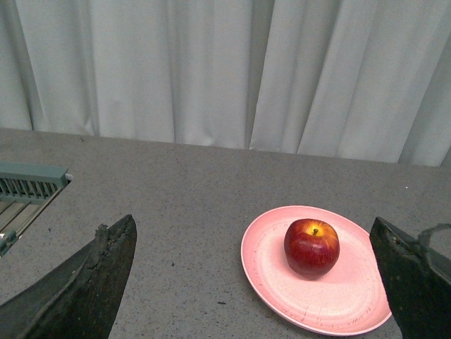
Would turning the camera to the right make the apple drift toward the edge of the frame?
no
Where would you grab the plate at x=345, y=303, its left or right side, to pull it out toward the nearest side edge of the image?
right
